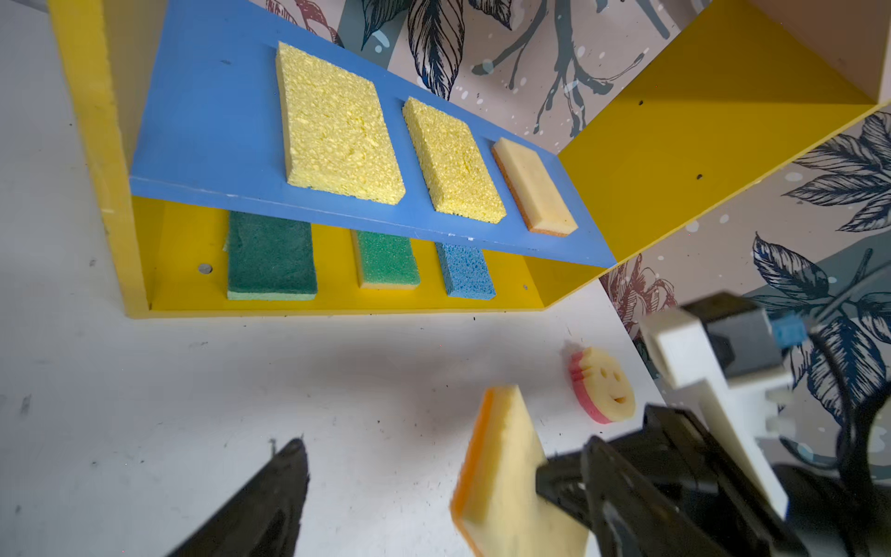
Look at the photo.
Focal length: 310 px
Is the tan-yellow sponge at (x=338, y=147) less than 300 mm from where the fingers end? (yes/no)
yes
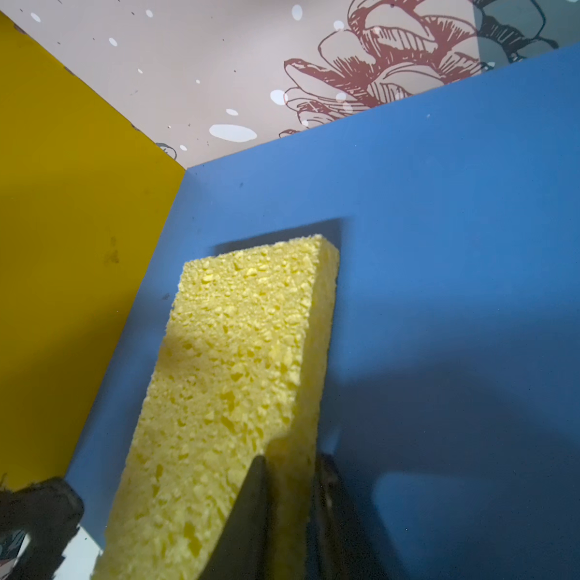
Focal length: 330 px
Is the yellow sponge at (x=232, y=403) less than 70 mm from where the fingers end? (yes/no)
yes
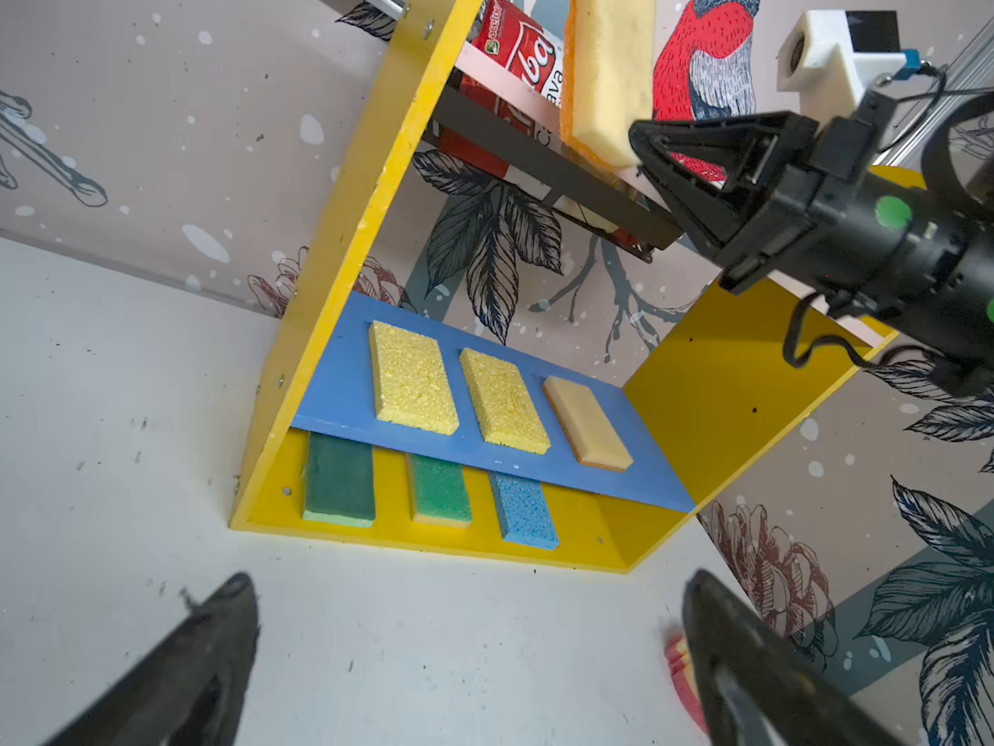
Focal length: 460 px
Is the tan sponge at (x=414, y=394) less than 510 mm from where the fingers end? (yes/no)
yes
